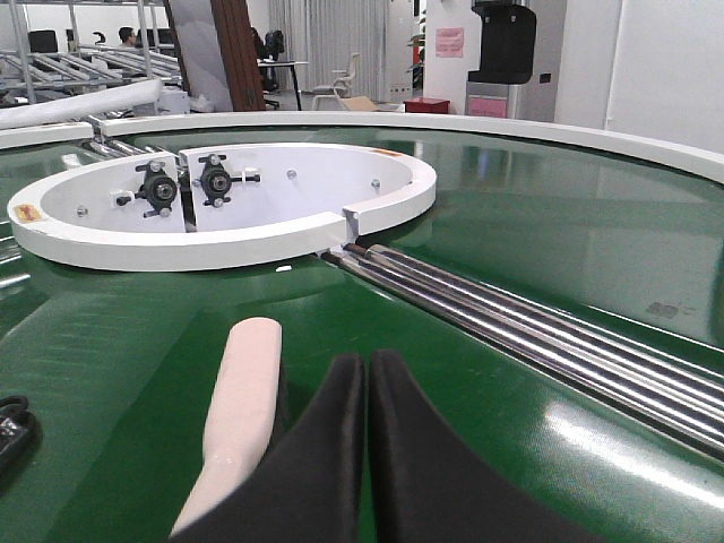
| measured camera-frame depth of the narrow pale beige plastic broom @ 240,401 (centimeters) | 31.5 |
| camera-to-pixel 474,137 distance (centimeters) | 144.6 |
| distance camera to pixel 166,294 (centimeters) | 57.9 |
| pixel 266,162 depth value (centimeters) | 115.4 |
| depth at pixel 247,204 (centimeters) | 116.0 |
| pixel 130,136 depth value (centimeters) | 151.1 |
